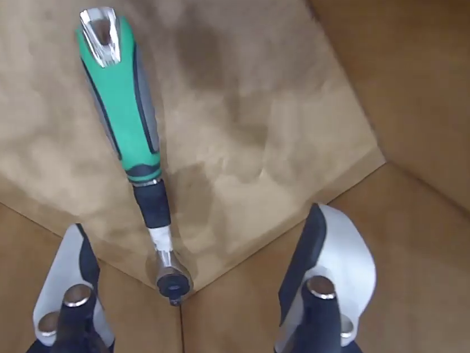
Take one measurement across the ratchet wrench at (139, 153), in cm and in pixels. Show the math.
True size ≈ 20.0 cm
Edge pixels: (96, 7), (183, 298)
Size in pixels = √((183 - 96)² + (298 - 7)²) = 304 px
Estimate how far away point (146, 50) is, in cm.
14.1
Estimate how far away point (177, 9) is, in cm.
13.2
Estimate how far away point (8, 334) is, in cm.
14.0
